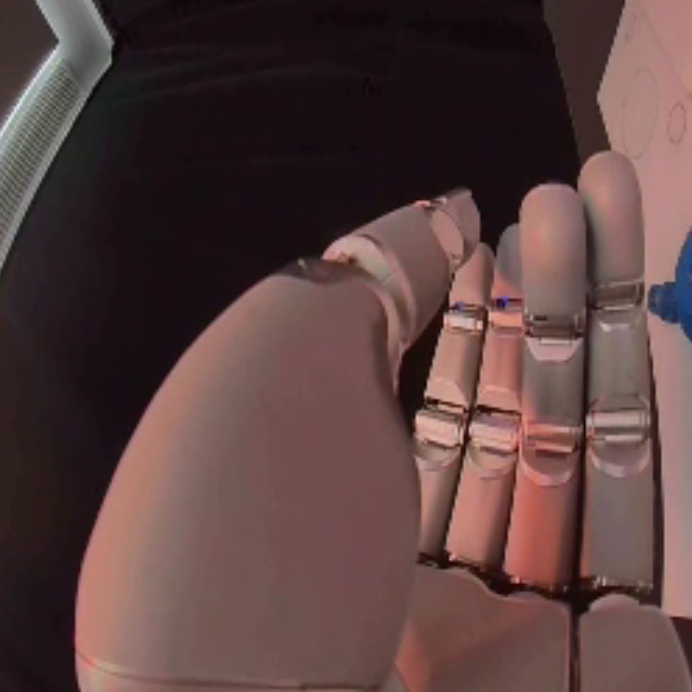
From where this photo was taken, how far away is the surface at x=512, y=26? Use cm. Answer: Estimated at 75.7 cm.
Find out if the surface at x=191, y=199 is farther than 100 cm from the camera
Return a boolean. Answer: False
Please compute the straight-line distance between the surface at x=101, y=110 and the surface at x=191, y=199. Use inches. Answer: 24.8 in
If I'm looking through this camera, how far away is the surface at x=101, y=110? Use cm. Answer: 106.6 cm, roughly.
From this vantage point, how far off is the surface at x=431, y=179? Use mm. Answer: Roughly 728 mm.
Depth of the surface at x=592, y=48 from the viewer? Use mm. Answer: The camera is 309 mm from the surface at x=592, y=48.
